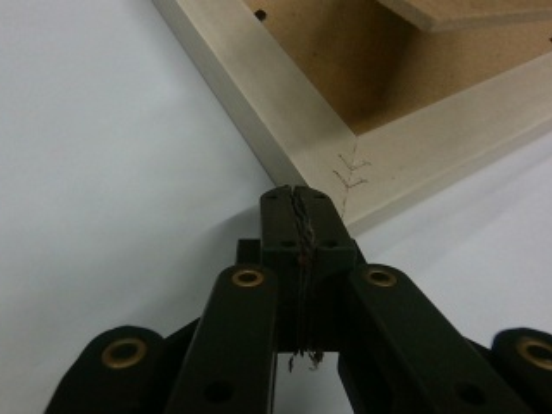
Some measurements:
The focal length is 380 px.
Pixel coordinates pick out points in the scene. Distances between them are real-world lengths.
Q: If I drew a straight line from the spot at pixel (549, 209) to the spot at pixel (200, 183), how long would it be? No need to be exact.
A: About 5 inches
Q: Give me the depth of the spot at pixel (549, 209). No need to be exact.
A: About 6 inches
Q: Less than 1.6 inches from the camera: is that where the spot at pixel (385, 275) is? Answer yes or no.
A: No
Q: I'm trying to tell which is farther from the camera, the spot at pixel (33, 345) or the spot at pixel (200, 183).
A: The spot at pixel (200, 183)
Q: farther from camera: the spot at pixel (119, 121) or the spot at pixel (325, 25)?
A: The spot at pixel (325, 25)
